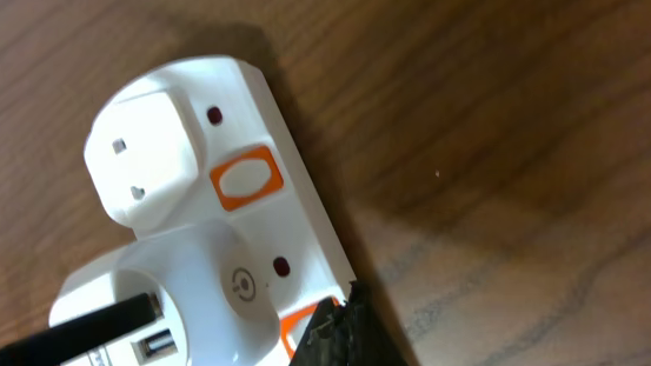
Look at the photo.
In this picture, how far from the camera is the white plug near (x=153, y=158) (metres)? 0.131
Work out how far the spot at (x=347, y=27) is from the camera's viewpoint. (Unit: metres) 0.134
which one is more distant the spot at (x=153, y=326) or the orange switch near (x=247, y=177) orange switch near (x=247, y=177)
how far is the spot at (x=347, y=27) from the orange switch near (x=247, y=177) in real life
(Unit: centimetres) 6.3
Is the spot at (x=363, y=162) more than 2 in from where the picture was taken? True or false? true
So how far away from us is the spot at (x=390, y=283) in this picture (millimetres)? 134
